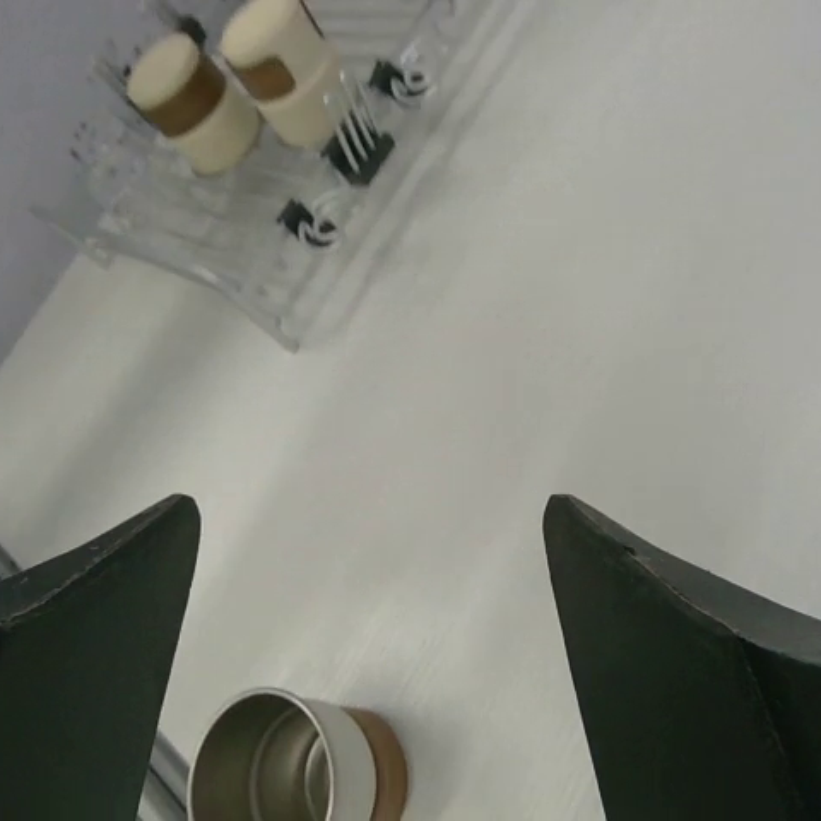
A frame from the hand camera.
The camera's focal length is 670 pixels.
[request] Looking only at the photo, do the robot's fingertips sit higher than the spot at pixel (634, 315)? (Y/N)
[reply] N.
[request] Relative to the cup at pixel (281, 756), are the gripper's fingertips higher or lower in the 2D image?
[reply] Higher.
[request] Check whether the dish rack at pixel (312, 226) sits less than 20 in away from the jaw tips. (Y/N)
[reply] Y.
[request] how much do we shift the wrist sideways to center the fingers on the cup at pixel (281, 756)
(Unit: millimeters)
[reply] Left by 49 mm.
